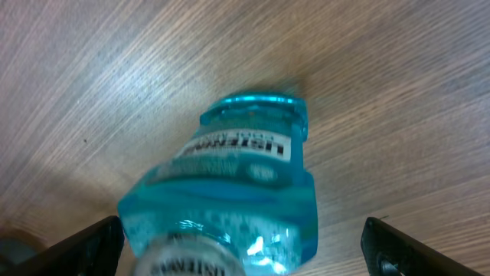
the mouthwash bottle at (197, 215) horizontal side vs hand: left
